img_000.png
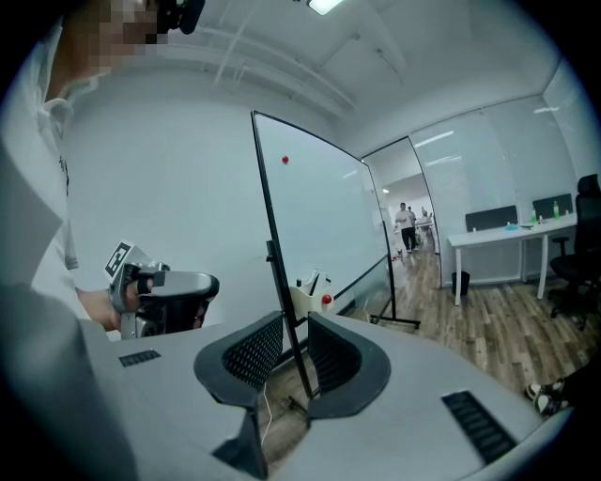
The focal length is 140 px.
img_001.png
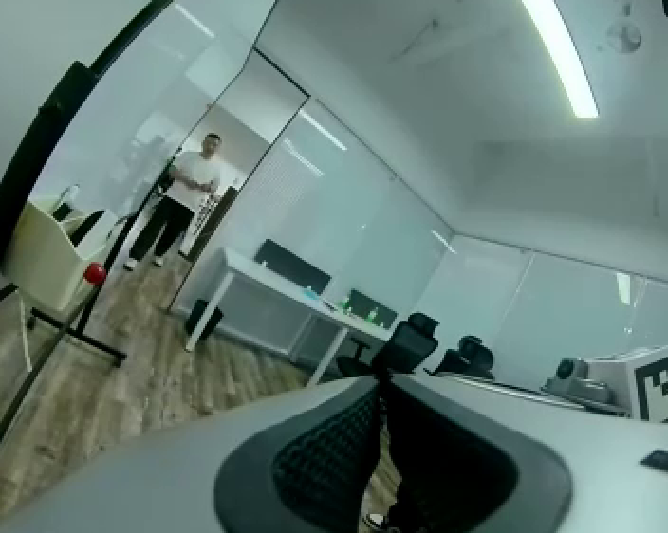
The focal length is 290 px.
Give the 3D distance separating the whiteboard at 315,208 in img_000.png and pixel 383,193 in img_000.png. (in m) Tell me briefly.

Approximately 2.32 metres.

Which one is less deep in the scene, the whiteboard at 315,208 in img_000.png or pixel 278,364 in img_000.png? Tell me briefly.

the whiteboard at 315,208 in img_000.png

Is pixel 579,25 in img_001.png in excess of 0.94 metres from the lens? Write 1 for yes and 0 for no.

1

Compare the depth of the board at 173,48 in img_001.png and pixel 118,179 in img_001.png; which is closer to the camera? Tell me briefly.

Should be the board at 173,48 in img_001.png.

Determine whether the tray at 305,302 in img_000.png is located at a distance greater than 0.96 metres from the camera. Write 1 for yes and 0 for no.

0

